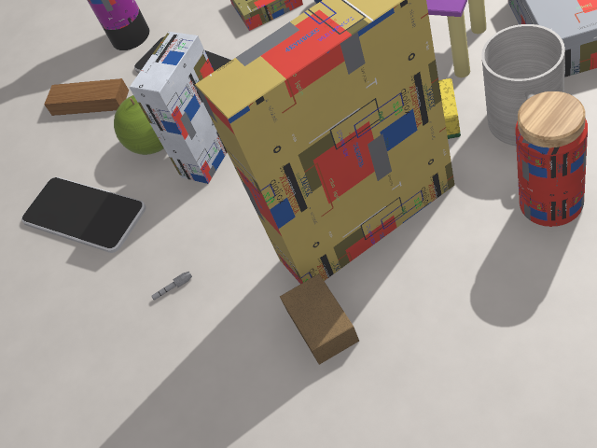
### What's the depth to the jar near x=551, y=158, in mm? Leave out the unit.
761

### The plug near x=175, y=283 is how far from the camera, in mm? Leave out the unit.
921

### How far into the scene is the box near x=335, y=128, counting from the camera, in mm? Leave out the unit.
745

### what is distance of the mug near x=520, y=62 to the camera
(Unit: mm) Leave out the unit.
930

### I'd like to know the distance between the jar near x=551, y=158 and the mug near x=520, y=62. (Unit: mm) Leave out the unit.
209

